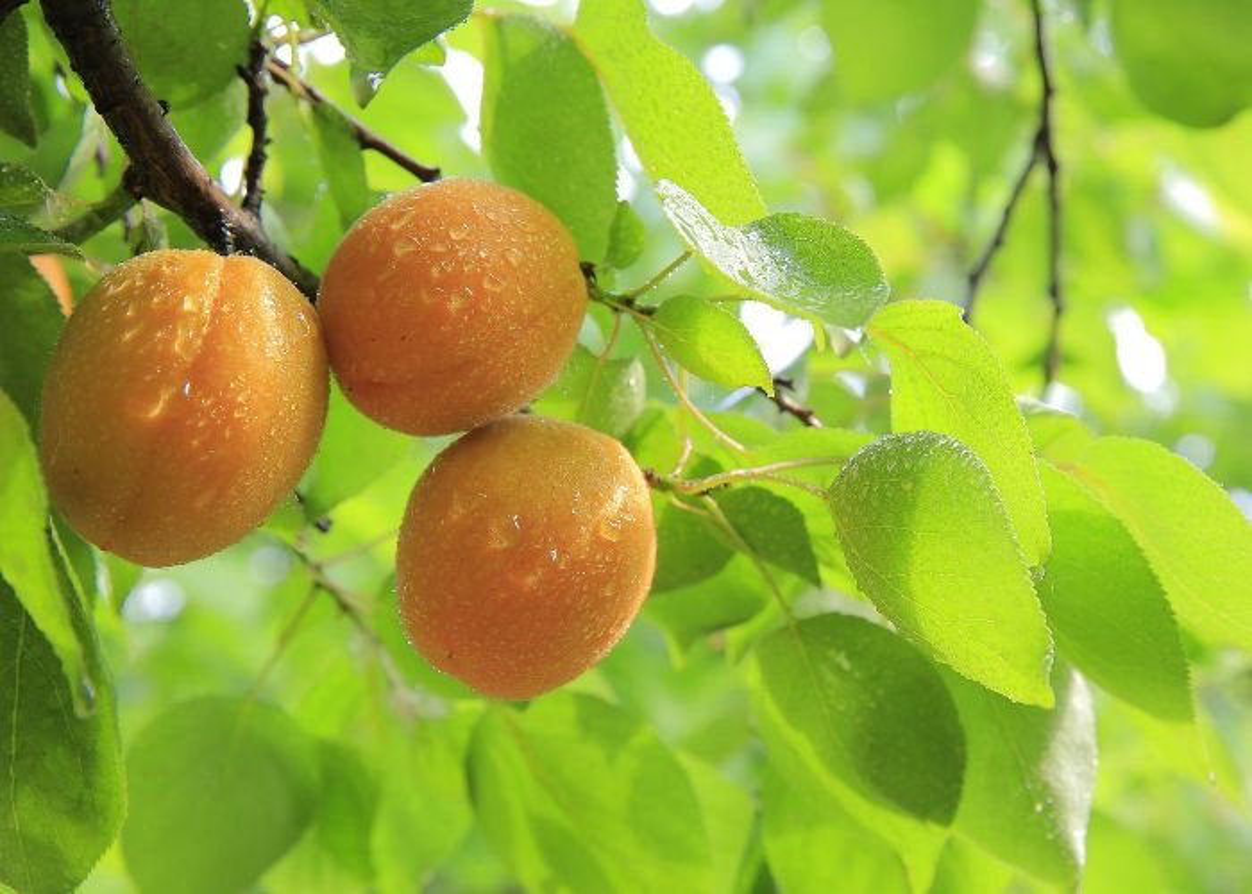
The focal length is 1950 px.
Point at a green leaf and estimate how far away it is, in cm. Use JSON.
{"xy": [945, 560], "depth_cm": 31.8}
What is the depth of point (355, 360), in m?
0.328
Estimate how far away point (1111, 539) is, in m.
0.367
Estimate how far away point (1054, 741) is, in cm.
38.0
